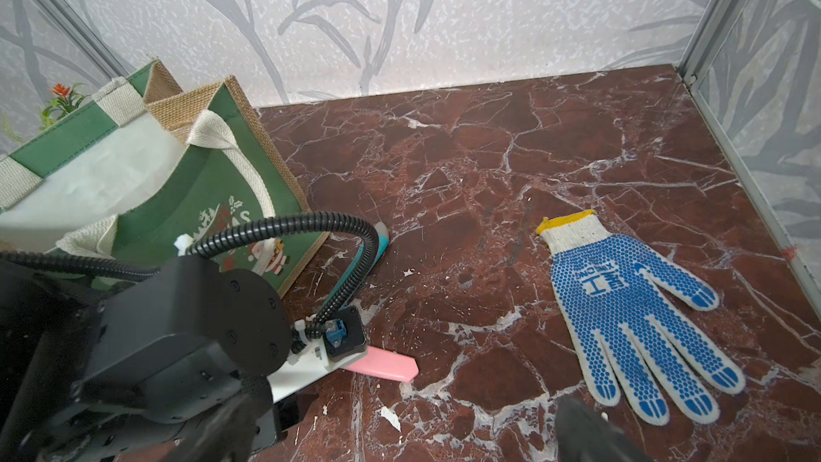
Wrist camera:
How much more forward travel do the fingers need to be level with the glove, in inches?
About 6.9 inches, forward only.
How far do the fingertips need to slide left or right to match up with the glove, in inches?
9.1 inches right or so.
